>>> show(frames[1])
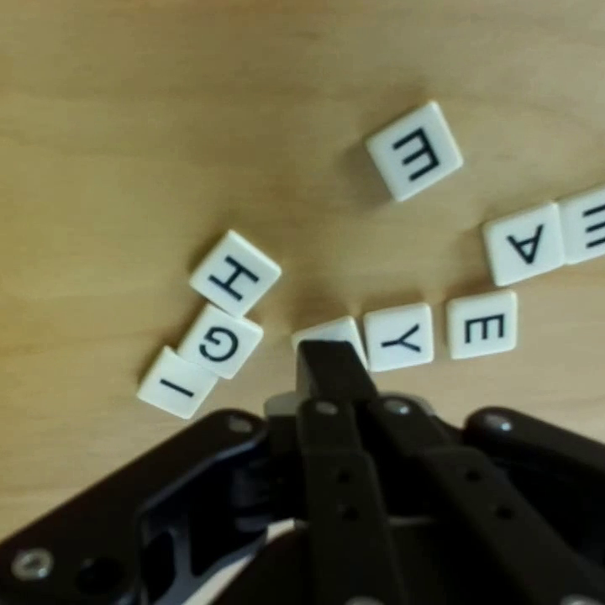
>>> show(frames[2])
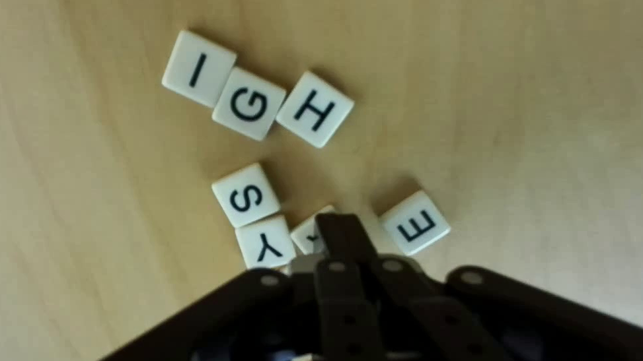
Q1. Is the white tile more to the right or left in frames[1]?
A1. right

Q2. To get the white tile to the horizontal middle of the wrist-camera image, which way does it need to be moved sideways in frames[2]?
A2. right

